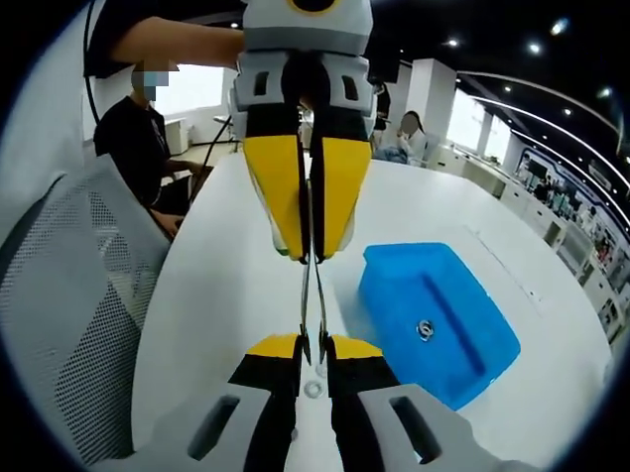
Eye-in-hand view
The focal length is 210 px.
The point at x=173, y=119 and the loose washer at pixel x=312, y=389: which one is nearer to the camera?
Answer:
The loose washer at pixel x=312, y=389 is closer.
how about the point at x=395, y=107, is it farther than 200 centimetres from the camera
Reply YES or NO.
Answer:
YES
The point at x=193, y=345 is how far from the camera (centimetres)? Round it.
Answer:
I'd estimate 14 centimetres.
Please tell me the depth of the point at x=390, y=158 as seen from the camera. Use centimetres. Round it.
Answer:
Around 210 centimetres.
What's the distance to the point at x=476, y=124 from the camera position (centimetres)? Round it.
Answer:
350 centimetres or so.
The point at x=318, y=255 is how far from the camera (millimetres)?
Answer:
Its depth is about 76 millimetres.
